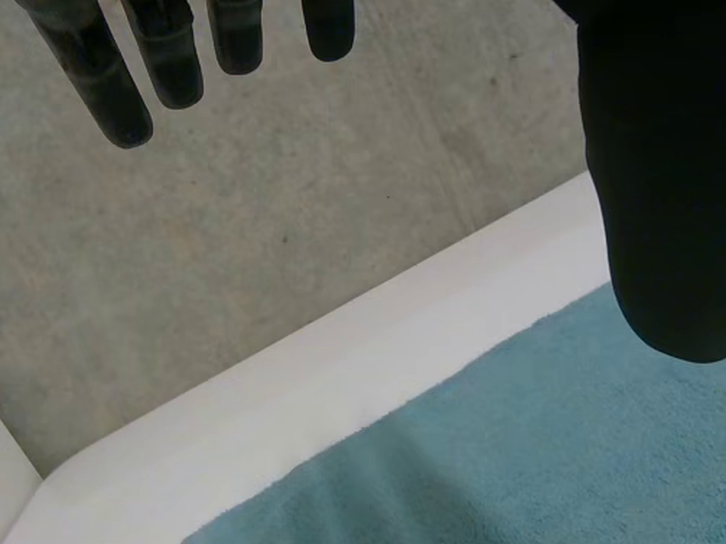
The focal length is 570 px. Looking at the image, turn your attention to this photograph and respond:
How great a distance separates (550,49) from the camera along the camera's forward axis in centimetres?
68.9

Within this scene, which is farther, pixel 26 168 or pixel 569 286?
pixel 26 168

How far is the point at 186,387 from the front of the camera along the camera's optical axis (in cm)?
63.9

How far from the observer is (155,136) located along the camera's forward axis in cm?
59.6

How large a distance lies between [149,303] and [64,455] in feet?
0.631

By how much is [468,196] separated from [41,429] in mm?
554

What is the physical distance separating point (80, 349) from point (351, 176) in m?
0.356

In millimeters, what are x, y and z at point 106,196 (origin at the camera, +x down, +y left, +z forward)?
(-80, 273, 593)

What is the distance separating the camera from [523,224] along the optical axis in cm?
64.1

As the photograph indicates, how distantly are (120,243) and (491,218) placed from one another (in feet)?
1.416

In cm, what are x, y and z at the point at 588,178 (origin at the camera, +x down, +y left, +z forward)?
(-11.3, -27.1, 68.8)

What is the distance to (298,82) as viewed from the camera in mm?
625

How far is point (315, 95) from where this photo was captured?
631mm

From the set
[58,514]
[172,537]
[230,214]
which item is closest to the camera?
[172,537]

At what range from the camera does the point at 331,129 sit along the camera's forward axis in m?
0.640

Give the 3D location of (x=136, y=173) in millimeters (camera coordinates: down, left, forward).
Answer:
(-105, 242, 597)

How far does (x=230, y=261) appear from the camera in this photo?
63.3 centimetres

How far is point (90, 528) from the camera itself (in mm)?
431

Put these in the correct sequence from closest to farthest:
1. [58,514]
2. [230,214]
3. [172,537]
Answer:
[172,537]
[58,514]
[230,214]

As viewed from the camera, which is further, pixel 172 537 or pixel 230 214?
pixel 230 214

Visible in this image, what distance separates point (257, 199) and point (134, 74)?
18.1 centimetres

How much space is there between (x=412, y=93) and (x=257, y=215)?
228mm

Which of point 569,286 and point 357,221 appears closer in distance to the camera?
point 569,286
